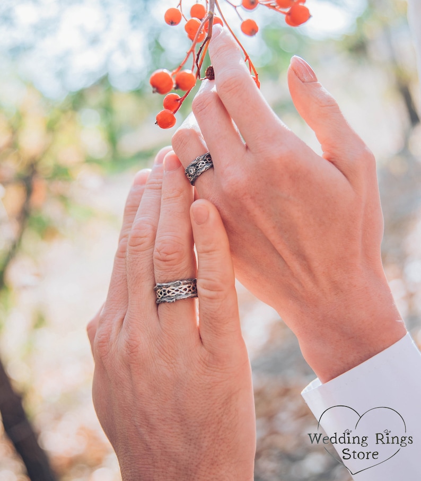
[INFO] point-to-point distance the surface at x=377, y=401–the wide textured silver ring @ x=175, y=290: 11.7 cm
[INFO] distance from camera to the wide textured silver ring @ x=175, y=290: 33.0 cm
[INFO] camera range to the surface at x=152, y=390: 32.2 cm
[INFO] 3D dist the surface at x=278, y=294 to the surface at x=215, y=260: 4.1 cm
